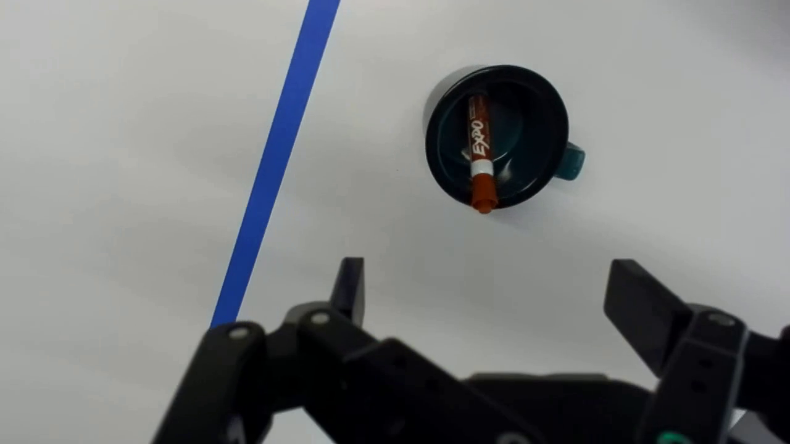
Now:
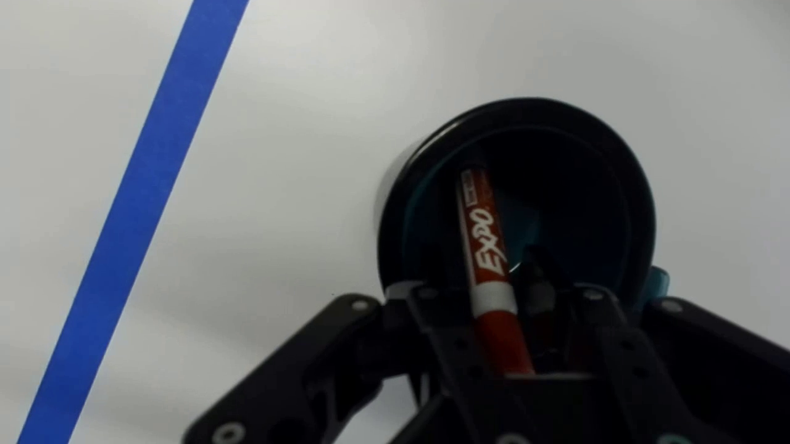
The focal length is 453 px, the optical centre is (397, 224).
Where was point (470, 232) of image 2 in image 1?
[471, 134]
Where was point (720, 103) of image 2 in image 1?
[649, 38]
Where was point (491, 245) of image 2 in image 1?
[480, 140]
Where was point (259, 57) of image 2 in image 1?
[349, 28]
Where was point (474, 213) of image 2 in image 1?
[473, 123]
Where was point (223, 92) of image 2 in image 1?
[330, 52]
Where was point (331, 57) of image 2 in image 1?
[392, 25]
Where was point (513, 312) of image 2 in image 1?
[491, 174]
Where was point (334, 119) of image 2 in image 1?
[395, 65]
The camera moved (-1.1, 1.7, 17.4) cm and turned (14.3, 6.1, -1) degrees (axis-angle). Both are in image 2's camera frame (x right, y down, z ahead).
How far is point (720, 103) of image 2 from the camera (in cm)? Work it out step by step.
Same point in image 1: (649, 38)
Lens distortion: small
Without the rotation = (649, 38) rotated by (-14.3, -6.1, 1) degrees = (578, 169)
Parallax in x = 578 − 720 = -142 px
Pixels from centre = 578 − 397 = 181 px
Depth = (focal length × move right − pixels from centre × move ahead) / parallax = (453 × (-1.1) − 181 × 17.4) / (-142) = (-498.3 − 3149.4) / (-142) = -3647.7 / (-142) = 25.7 cm
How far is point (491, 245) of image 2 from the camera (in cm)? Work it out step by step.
Same point in image 1: (480, 140)
Lens distortion: small
Without the rotation = (480, 140) rotated by (-14.3, -6.1, 1) degrees = (430, 256)
Parallax in x = 430 − 491 = -61 px
Pixels from centre = 430 − 397 = 33 px
Depth = (focal length × move right − pixels from centre × move ahead) / parallax = (453 × (-1.1) − 33 × 17.4) / (-61) = (-498.3 − 574.2) / (-61) = -1072.5 / (-61) = 17.6 cm
